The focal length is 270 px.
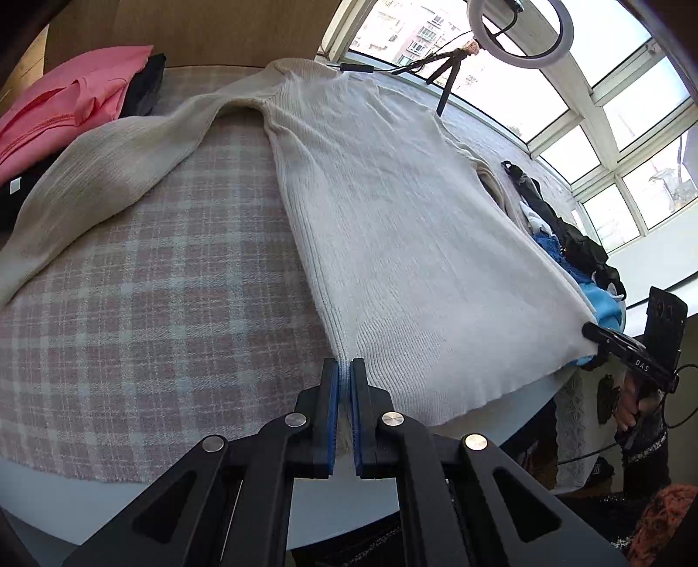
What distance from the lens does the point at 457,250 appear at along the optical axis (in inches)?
9.76

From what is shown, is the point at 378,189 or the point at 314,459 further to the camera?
the point at 378,189

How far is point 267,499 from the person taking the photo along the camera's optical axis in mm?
43

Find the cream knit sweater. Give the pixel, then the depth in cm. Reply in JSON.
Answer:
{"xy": [393, 227], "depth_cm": 23.4}

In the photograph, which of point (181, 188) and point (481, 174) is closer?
point (181, 188)

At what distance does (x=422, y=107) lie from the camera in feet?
1.326

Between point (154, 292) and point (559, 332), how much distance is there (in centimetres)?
37.7

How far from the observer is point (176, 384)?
143mm

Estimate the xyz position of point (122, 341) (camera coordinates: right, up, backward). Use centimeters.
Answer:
(-15.4, -3.3, -13.4)

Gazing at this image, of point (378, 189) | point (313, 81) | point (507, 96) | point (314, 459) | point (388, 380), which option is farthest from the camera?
point (507, 96)

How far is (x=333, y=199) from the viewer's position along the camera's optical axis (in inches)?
8.88

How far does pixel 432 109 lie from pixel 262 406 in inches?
21.84

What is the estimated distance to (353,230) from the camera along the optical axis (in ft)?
0.683

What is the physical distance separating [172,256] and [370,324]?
151 millimetres

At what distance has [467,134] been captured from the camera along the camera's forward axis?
475 millimetres

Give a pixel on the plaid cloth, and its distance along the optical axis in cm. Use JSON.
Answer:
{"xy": [152, 314], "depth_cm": 14.9}

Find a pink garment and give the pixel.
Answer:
[73, 105]

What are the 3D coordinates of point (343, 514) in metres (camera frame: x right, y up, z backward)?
(-0.001, -0.170, -0.153)

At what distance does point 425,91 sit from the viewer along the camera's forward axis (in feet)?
1.600

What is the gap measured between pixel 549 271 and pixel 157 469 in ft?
1.372
